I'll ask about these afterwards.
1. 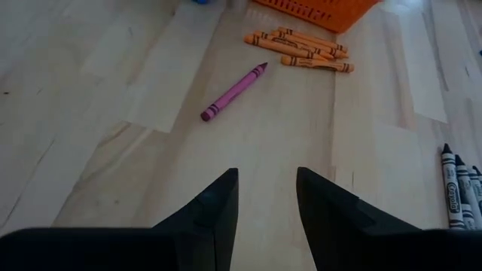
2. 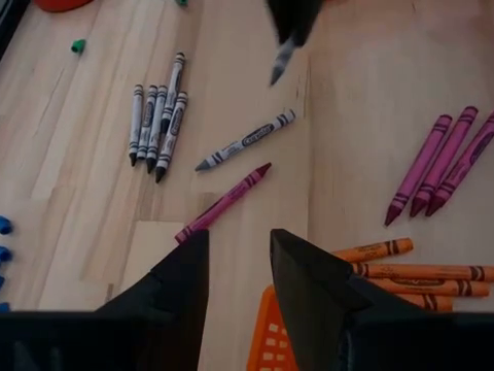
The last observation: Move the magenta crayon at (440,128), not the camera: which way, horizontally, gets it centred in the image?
Left.

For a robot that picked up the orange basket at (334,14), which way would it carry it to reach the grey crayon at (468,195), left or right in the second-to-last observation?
Right.

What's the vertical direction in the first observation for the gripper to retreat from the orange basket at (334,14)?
Down.

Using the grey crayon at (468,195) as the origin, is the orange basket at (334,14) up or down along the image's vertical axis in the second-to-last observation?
Up.

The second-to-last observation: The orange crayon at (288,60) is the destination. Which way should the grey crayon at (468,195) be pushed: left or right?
Left.

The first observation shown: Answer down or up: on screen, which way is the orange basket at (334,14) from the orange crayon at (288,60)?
Up.

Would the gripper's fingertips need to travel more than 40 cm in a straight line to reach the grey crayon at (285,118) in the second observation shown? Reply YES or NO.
NO.

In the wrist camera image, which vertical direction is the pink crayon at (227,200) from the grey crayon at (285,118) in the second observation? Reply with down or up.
Down.

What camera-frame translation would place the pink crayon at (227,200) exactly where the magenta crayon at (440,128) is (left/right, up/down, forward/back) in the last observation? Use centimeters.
Right 14.6 cm; up 5.0 cm; back 2.2 cm.

